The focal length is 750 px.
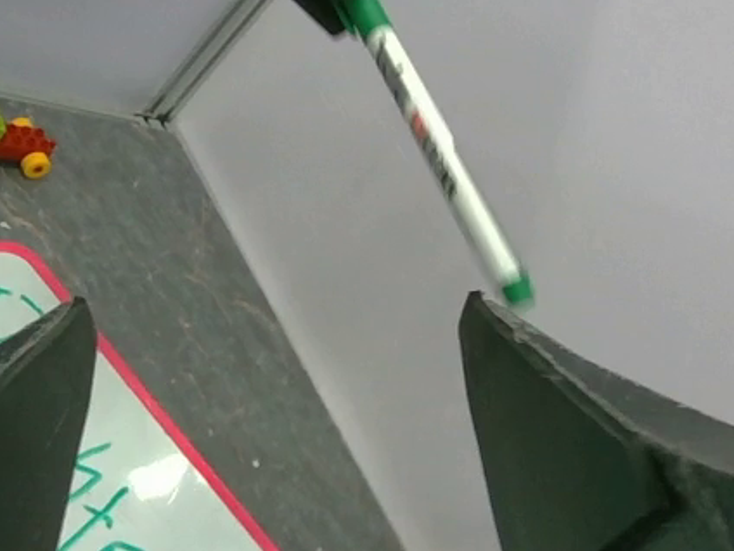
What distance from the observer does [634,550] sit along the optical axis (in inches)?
3.11

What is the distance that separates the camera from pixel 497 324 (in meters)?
0.127

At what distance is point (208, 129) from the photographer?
100.0cm

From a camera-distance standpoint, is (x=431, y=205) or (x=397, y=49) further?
(x=431, y=205)

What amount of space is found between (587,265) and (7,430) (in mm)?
698

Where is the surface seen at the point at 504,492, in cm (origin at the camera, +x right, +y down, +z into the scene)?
(2.1, 3.4, 12.4)

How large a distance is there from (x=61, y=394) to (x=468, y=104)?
73.4cm

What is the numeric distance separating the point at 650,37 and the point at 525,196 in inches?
7.30

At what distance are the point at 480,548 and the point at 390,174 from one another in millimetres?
407

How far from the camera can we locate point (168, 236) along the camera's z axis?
837 mm

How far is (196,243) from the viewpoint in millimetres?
866

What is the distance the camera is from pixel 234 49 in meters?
0.976

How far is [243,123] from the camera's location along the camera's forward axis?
0.968 metres

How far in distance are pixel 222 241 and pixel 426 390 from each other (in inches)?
11.96

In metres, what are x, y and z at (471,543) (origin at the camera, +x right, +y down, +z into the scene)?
(0.105, 0.273, 0.798)

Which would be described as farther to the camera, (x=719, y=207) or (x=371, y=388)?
(x=371, y=388)

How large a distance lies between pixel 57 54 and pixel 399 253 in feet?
1.546

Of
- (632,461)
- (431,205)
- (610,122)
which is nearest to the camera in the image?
(632,461)

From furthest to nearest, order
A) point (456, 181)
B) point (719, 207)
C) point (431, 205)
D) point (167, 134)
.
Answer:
1. point (167, 134)
2. point (431, 205)
3. point (719, 207)
4. point (456, 181)

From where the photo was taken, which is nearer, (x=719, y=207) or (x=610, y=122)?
(x=719, y=207)

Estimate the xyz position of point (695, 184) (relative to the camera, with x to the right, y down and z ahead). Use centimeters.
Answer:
(28.9, -8.2, 69.3)

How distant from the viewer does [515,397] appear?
0.384 ft

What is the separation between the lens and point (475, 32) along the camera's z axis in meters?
0.799
